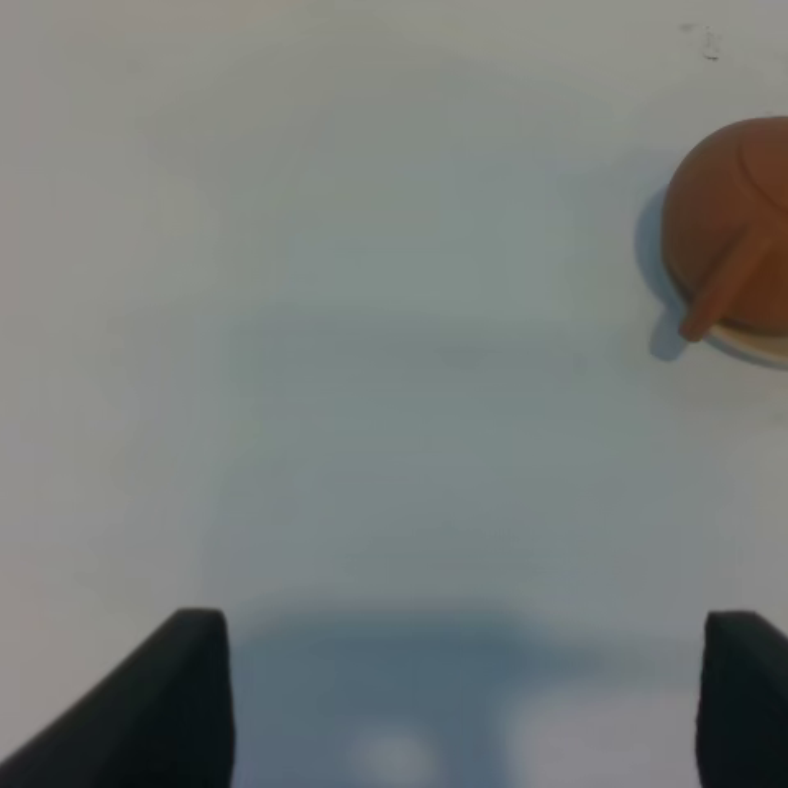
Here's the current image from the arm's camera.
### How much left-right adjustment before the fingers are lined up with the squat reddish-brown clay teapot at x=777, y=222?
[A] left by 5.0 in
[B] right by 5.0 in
[B] right by 5.0 in

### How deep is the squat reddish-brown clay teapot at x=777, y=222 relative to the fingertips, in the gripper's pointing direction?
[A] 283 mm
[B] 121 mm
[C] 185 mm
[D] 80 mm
[A] 283 mm

